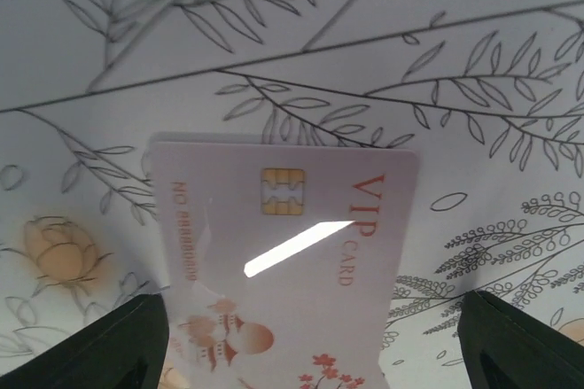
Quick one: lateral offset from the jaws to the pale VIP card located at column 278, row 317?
Probably 1.0 cm to the left.
